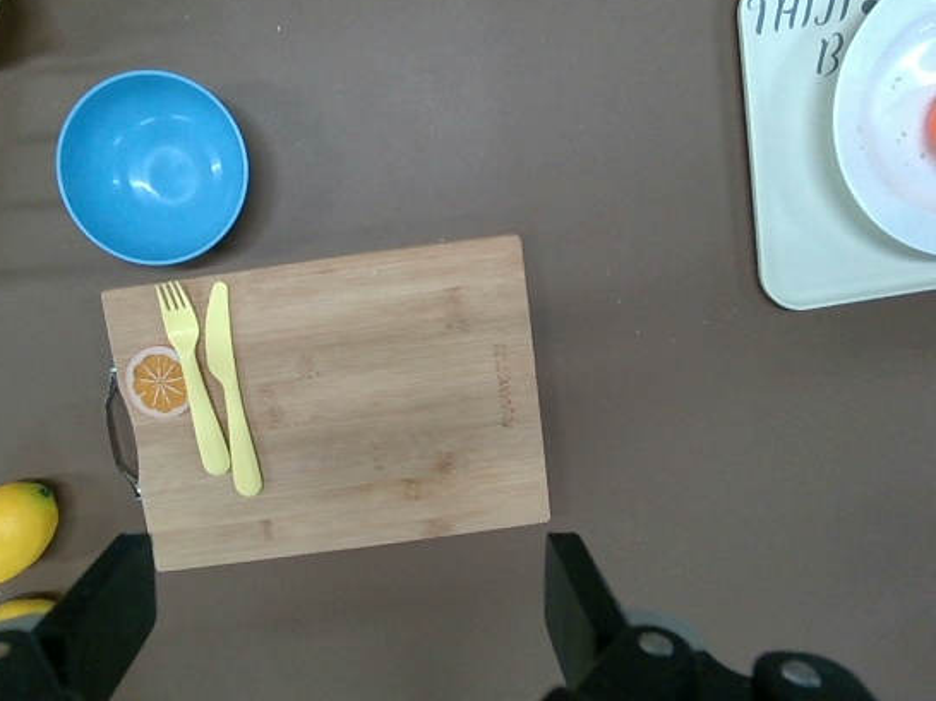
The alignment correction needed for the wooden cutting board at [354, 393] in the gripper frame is 2.1 centimeters to the left and 4.6 centimeters down.
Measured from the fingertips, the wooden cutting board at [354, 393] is 36.4 centimeters away.
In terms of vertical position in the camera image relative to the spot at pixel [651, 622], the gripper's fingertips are further up.
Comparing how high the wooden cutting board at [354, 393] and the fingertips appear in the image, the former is higher.
